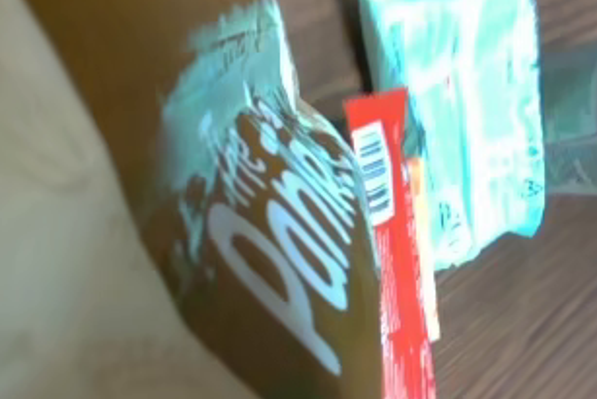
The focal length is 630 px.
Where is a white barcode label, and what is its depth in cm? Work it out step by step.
Position in the image: (366, 135)
Edge pixels: (366, 124), (386, 220)
Size in pixels = sqrt((386 - 366)^2 + (220 - 124)^2) = 98 px
True size ≈ 3.3 cm
Distance = focal length * true size / size in pixels = 630 * 3.3 / 98 = 21.2 cm
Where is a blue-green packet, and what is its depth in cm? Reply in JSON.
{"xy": [448, 24], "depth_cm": 23.0}
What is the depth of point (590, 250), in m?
0.34
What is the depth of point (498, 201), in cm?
26.5
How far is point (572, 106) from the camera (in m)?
0.25
